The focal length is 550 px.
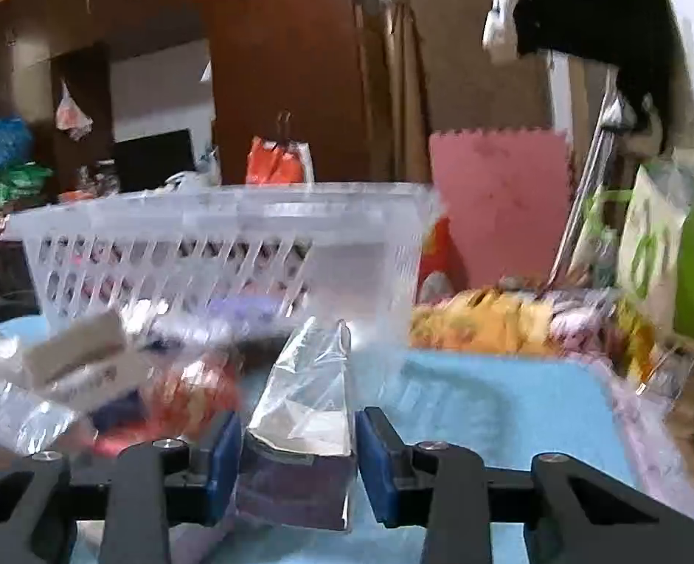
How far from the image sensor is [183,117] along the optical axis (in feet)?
10.456

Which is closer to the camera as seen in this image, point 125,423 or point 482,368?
point 125,423

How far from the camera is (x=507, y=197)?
2.732m

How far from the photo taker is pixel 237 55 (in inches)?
100.57

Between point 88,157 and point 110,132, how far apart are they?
0.271 meters

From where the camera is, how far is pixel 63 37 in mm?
2816

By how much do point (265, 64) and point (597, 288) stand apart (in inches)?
72.95

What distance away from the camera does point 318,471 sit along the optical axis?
115 mm

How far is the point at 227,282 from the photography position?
0.289 metres

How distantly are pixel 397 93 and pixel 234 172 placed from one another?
0.932 metres

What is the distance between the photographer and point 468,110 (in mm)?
2792

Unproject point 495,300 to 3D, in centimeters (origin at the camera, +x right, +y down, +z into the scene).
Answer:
(36.4, 4.4, 131.4)

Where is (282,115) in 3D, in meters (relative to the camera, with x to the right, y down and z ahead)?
(-0.301, -0.805, 2.563)

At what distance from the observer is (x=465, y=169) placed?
9.068 feet

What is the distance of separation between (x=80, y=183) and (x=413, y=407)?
337.4 cm

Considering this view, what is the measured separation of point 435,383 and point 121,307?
0.213 m

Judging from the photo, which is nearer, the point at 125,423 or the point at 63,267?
the point at 125,423

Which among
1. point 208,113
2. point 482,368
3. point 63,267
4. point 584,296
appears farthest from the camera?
point 208,113

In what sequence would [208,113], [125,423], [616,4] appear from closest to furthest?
[125,423]
[616,4]
[208,113]

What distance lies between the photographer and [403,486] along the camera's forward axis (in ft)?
0.309

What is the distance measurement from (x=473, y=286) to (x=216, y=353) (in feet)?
8.763

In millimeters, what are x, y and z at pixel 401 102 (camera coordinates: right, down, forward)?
(290, -923, 2725)

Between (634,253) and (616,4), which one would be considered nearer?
(634,253)
